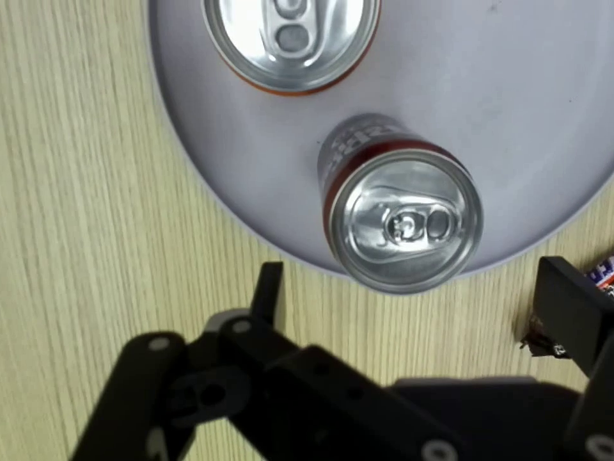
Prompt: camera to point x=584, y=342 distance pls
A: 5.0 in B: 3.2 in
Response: A

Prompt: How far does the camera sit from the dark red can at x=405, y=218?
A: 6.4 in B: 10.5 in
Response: A

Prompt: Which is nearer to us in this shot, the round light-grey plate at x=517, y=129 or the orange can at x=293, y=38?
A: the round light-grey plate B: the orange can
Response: B

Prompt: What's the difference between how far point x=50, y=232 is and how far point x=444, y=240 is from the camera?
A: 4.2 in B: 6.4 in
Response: A

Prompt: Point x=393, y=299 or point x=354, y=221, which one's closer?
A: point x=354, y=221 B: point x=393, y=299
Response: A

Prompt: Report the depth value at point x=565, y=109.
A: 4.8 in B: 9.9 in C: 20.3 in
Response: B

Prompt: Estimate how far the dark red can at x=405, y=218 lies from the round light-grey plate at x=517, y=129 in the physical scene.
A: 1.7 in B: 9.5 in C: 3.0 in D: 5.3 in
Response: D

